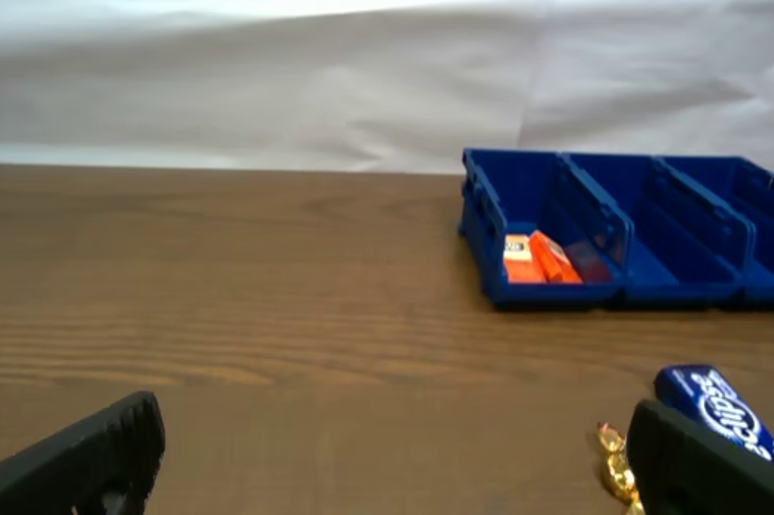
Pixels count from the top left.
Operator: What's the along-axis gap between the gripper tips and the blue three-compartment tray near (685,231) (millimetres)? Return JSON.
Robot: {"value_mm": 341}
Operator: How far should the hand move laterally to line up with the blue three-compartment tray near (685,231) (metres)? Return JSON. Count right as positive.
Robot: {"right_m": 0.250}
